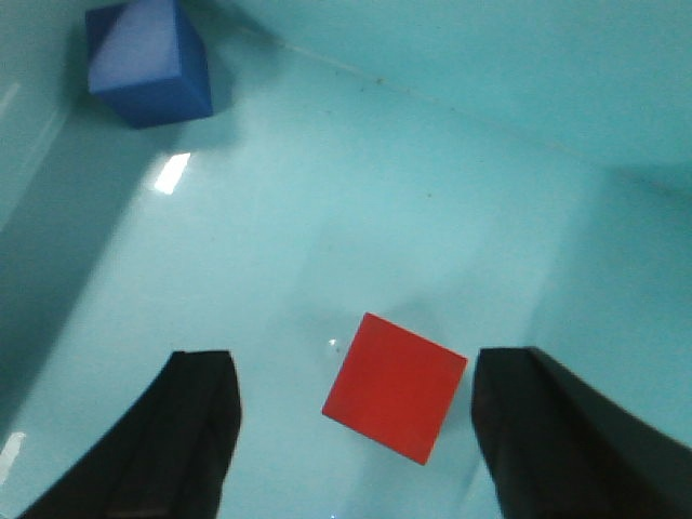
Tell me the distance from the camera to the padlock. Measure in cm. Not in view
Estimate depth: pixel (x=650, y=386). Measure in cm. 20.0cm
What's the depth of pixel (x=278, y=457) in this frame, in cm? 20.6cm
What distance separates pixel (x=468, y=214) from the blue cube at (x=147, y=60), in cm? 14.0cm
